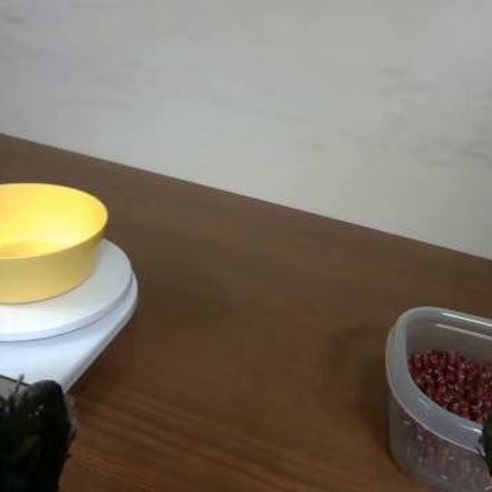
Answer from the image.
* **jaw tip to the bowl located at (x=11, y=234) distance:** 13.9 in.
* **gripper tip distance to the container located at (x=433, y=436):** 7.4 in.
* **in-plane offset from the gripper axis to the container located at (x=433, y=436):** 3.3 in right and 5.1 in down.
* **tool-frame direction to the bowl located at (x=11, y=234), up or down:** Down.
